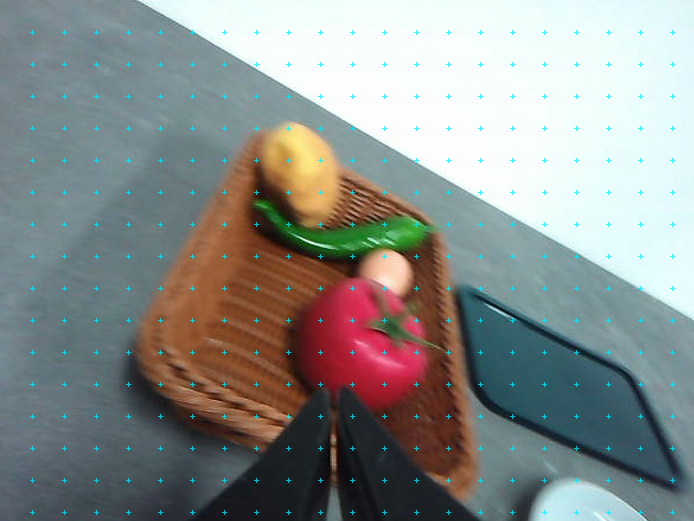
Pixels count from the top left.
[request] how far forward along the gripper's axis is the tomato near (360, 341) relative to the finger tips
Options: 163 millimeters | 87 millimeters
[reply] 163 millimeters
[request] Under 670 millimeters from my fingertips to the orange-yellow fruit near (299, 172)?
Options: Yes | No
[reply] Yes
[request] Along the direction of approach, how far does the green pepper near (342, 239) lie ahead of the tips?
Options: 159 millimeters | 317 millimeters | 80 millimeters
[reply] 317 millimeters
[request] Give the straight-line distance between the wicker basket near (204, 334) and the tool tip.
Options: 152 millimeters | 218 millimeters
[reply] 218 millimeters
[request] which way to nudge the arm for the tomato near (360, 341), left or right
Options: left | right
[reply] right
